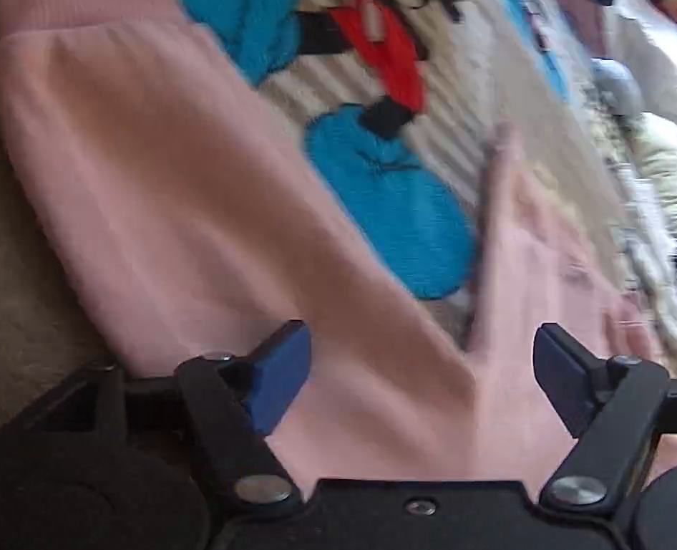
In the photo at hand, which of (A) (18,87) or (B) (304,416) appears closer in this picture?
(A) (18,87)

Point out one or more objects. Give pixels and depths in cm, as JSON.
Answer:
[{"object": "cartoon-print bed cover", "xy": [347, 47], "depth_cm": 25.4}, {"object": "pink sweatshirt", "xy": [167, 175], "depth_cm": 14.0}]

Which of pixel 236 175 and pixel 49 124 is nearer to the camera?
pixel 49 124

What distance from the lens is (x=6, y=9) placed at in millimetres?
113

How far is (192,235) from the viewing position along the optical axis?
14.5 cm

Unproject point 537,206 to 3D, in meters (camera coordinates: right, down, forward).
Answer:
(0.145, -0.049, 0.369)

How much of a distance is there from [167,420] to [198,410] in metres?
0.016

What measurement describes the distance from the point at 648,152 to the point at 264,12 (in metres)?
1.137

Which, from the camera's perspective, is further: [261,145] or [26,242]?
[261,145]

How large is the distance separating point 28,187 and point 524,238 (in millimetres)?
306

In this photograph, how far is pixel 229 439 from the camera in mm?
77

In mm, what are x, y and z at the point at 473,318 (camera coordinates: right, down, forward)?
(67, 22, 262)

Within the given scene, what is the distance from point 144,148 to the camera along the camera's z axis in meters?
0.135

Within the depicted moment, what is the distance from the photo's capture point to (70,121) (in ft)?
0.395

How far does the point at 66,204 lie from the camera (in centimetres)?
11.7

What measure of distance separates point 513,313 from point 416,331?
4.71 inches

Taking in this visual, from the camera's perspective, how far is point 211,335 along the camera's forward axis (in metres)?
0.141

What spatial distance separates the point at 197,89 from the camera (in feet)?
0.463
